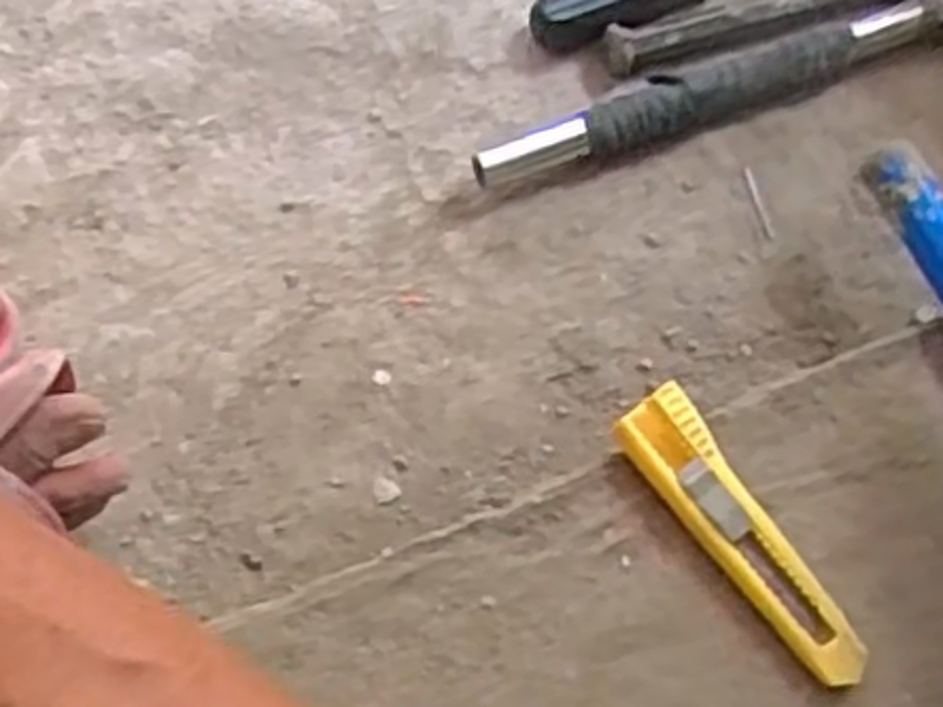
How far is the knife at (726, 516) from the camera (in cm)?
52.5
